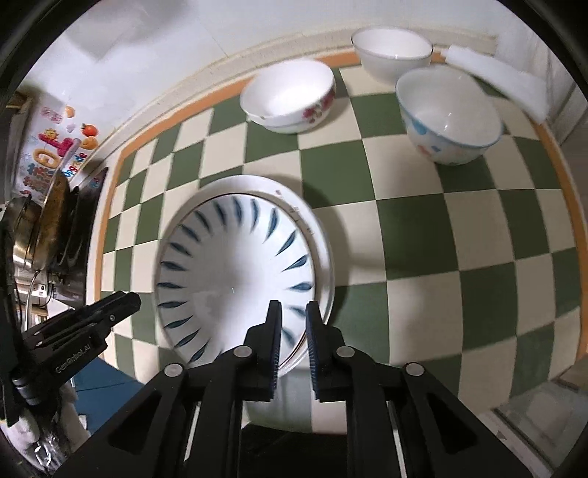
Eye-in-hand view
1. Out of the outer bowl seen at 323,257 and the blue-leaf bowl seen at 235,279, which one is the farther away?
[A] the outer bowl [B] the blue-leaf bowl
[B]
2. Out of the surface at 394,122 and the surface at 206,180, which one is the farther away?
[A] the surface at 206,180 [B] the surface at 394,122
[A]
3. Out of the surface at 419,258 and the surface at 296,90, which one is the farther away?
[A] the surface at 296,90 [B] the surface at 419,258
[A]
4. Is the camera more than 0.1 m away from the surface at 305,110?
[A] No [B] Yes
[B]
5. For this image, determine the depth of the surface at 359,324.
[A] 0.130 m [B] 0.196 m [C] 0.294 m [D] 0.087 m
[B]
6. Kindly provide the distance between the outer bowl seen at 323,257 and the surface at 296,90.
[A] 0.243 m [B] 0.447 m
[A]
